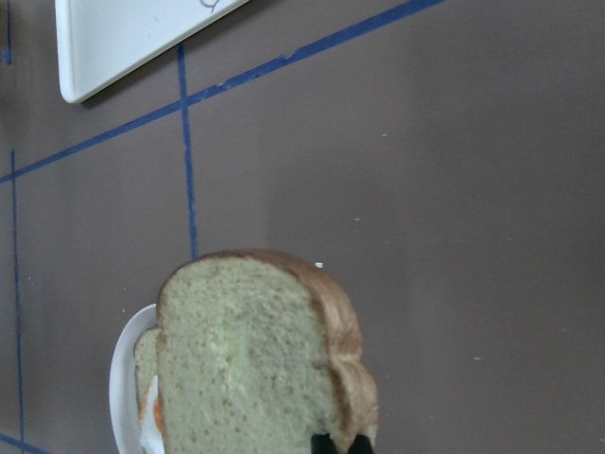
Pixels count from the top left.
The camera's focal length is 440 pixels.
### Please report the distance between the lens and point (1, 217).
About 27.2 in

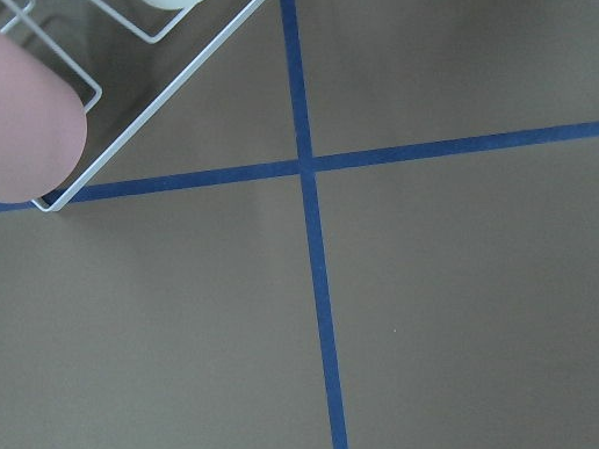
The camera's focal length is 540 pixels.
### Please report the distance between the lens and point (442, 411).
About 14.4 in

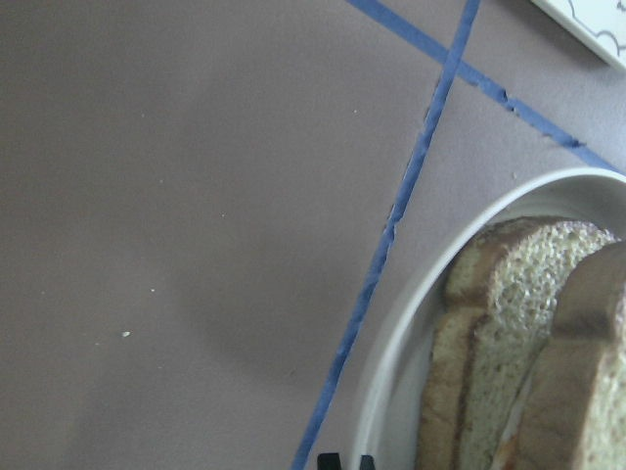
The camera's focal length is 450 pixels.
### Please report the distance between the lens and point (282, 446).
About 10.7 in

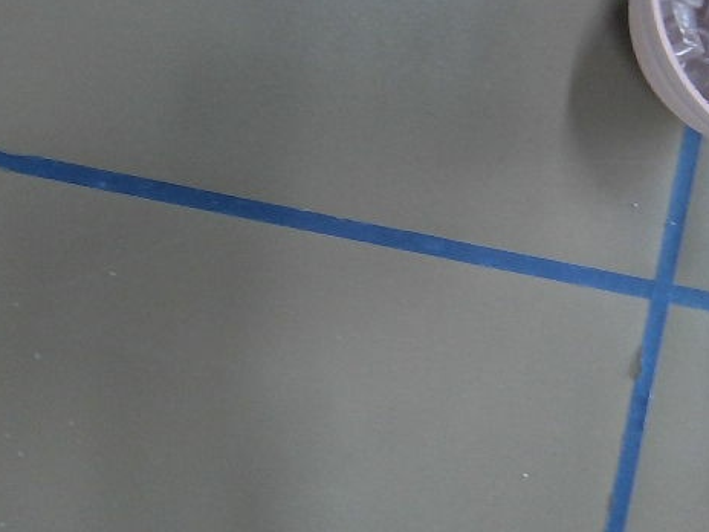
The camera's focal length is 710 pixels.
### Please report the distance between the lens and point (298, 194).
About 13.9 in

